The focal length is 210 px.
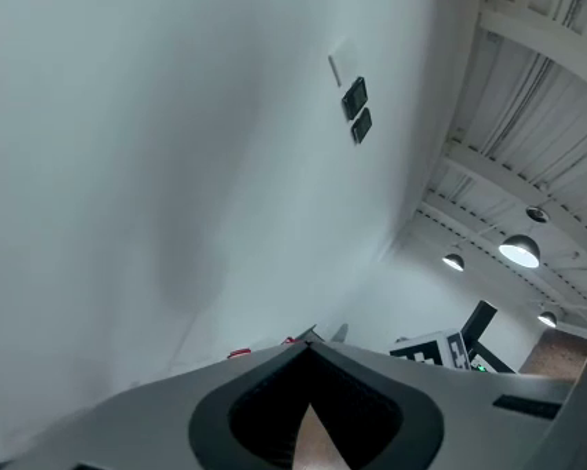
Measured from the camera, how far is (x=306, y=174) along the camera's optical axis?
20.97 inches

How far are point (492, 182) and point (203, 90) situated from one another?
2.968m

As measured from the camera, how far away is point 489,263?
3.400 meters

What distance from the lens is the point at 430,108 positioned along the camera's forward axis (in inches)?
42.35

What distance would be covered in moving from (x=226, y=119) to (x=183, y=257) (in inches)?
9.99

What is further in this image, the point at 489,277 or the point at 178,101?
the point at 489,277

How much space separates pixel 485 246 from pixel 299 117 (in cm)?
483.8

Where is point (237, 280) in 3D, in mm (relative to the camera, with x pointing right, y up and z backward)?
(-154, -124, -558)

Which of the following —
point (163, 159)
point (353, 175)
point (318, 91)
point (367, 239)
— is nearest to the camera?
point (163, 159)

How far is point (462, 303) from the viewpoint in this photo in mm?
3560

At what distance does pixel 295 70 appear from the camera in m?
0.319

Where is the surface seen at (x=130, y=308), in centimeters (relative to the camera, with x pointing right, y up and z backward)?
(-30.1, -13.2, -32.2)

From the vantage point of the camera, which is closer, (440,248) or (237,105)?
(237,105)

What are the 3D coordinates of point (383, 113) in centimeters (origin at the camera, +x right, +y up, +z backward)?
(32.7, 45.2, -66.0)

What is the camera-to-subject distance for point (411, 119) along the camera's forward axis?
3.005 feet

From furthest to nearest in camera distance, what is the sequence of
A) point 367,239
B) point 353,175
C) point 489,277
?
point 489,277
point 367,239
point 353,175

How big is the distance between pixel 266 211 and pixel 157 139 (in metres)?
0.293

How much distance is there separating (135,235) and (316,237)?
2.114 feet

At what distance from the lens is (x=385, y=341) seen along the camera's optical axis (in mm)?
4115

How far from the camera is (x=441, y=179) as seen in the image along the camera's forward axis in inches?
119.23

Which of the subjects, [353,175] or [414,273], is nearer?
[353,175]

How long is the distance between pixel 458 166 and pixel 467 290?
3086 mm

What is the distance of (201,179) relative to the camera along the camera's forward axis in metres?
0.318
